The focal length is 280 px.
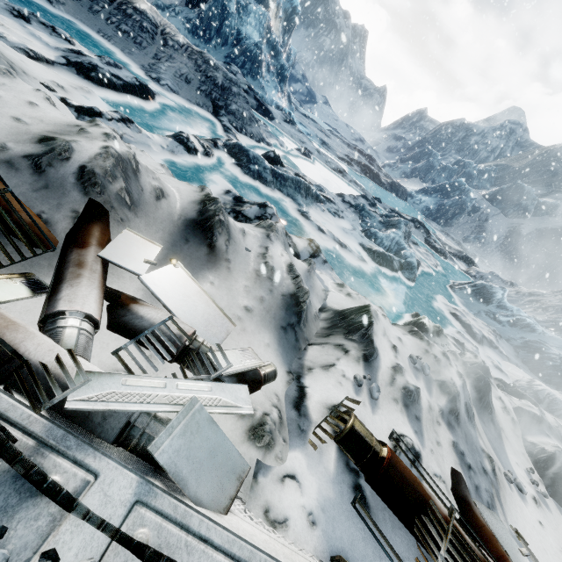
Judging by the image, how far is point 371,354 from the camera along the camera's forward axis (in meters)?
3.22

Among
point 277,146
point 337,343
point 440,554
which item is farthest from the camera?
point 277,146

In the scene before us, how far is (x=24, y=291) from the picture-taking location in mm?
1633

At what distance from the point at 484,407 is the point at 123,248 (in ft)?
17.4

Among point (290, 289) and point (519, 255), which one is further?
point (519, 255)

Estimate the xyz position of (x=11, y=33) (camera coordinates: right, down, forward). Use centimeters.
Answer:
(-574, -527, 599)

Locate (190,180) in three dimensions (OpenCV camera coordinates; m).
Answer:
(-2.13, -2.38, 6.64)

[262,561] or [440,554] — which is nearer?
[262,561]

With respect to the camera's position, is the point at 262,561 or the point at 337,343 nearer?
the point at 262,561

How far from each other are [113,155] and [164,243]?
3.13 ft

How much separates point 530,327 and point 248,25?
2814cm

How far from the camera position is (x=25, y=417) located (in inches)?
46.6

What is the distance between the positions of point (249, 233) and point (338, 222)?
23.9 feet

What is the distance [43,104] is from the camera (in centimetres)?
294

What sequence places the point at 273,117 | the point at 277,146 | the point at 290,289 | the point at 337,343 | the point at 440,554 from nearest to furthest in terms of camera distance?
the point at 440,554
the point at 337,343
the point at 290,289
the point at 277,146
the point at 273,117

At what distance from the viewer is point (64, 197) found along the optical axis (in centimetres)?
237

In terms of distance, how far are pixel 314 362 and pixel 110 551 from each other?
89.2 inches

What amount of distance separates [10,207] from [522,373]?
13384 millimetres

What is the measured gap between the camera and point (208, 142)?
838cm

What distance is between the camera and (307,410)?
2.45 meters

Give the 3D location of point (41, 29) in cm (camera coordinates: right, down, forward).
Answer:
(-599, -630, 703)

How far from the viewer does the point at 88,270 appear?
6.10 ft

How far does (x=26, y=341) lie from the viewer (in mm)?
1351
